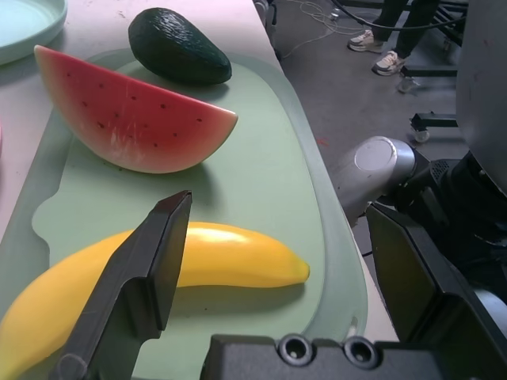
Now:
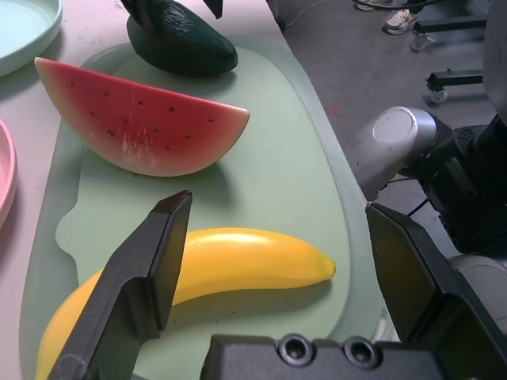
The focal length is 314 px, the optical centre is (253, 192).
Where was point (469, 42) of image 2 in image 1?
[451, 89]
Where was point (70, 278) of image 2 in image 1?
[40, 261]
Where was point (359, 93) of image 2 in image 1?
[347, 126]
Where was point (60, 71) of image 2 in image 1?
[58, 60]
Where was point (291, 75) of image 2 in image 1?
[281, 93]
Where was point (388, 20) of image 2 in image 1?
[378, 62]
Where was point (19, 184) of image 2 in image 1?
[2, 167]
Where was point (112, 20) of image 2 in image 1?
[115, 26]
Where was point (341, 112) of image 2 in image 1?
[328, 142]
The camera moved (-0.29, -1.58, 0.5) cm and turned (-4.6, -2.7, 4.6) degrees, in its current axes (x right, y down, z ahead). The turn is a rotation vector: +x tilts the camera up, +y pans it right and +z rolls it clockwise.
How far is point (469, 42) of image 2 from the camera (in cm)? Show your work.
Same point in image 1: (451, 89)
Lens distortion: small
Without the rotation = (451, 89) rotated by (4.6, 2.7, -4.6) degrees = (469, 39)
Shift in y = 39 - 42 = -3 px, too small to triangulate
Estimated depth ≈ 172.5 cm
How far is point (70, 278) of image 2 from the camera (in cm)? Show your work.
Same point in image 1: (40, 261)
Lens distortion: small
Without the rotation = (40, 261) rotated by (4.6, 2.7, -4.6) degrees = (69, 249)
Shift in y = 249 - 278 = -29 px
Pixels from centre = 249 - 192 = 57 px
Depth = (focal length · move down - pixels from centre · move ahead) / shift = (314 · (-1.58) - 57 · 0.5) / (-29) = (-496.12 - 28.5) / (-29) = -524.62 / (-29) = 18.1 cm
